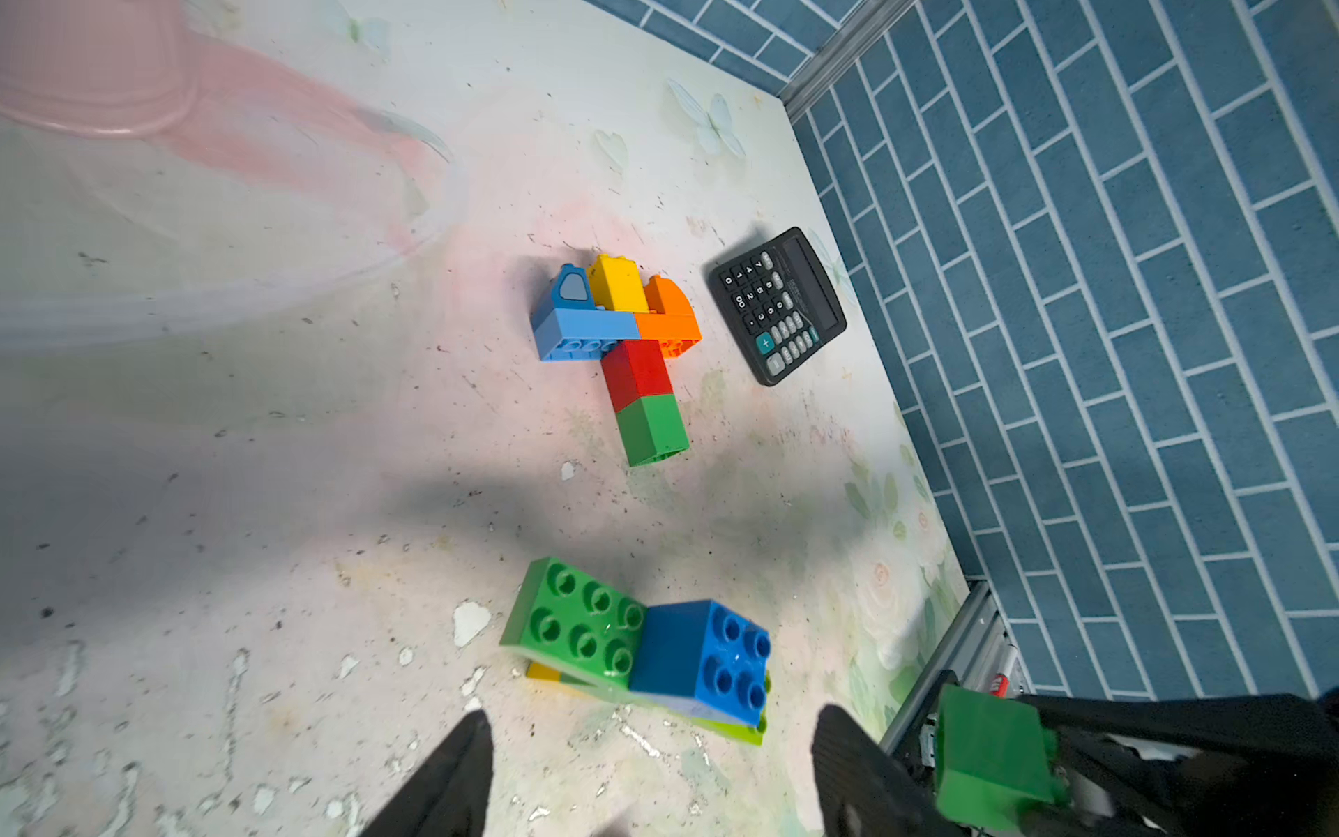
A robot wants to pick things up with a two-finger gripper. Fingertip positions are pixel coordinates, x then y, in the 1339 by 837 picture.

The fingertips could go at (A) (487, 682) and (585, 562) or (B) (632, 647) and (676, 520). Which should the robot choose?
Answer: A

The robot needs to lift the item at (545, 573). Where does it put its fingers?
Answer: [[647, 743], [678, 572]]

